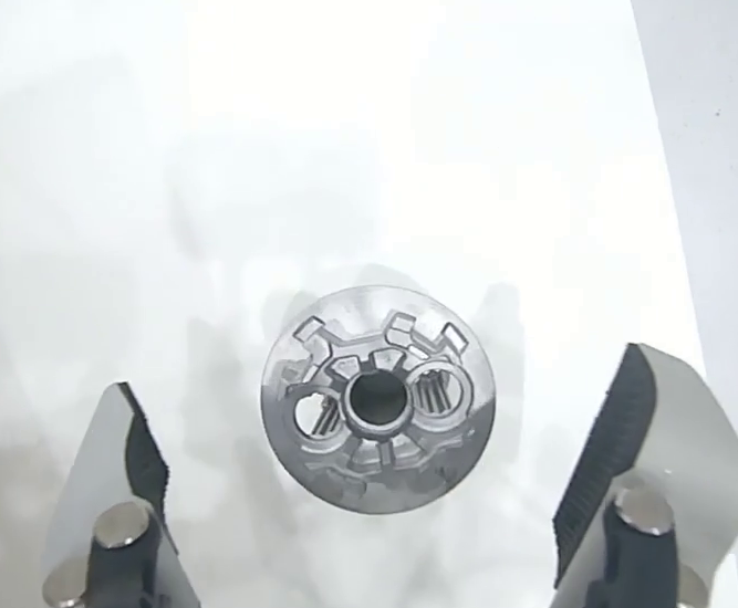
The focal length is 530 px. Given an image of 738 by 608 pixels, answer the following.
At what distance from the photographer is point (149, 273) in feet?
0.674

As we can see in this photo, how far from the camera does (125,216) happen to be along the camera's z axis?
0.205 m

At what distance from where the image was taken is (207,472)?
0.678ft

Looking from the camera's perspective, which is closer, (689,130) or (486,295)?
(486,295)

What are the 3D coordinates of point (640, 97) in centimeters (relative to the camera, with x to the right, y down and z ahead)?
(9.4, -7.1, 18.4)

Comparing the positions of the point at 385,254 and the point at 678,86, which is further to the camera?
the point at 678,86

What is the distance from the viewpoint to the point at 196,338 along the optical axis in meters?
0.205

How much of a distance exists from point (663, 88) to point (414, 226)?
0.704 metres

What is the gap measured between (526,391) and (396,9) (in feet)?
0.478

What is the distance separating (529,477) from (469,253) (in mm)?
87

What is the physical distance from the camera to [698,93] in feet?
2.348

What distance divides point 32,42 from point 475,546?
252mm

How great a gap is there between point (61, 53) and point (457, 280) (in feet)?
0.551

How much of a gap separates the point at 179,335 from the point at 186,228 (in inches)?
1.58

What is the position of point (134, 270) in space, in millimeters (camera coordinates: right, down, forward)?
(-89, -11, 206)

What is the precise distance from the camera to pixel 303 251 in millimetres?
200

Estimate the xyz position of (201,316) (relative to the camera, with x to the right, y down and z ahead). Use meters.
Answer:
(-0.063, 0.006, 0.205)

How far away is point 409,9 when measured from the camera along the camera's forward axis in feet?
0.634

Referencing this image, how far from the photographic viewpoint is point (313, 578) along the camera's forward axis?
8.13 inches

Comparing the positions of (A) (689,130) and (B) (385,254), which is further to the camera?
(A) (689,130)

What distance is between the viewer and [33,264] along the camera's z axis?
0.209 metres
